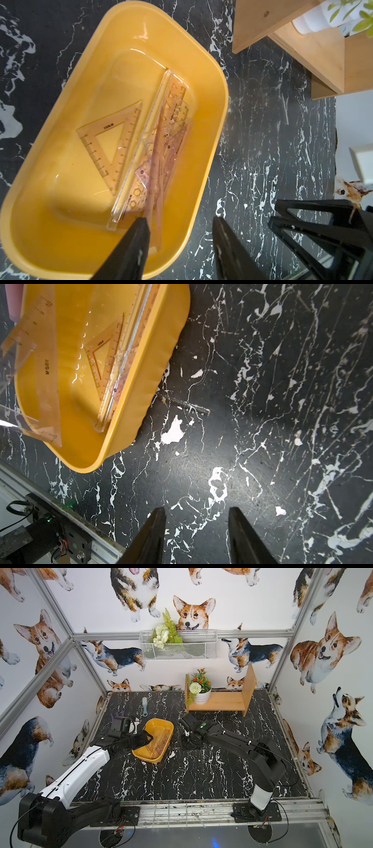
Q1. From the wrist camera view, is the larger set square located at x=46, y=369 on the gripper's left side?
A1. Yes.

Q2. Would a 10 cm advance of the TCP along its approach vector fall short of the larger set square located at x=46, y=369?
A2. Yes.

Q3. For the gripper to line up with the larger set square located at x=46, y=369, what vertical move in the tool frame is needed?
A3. Up 5.8 cm.

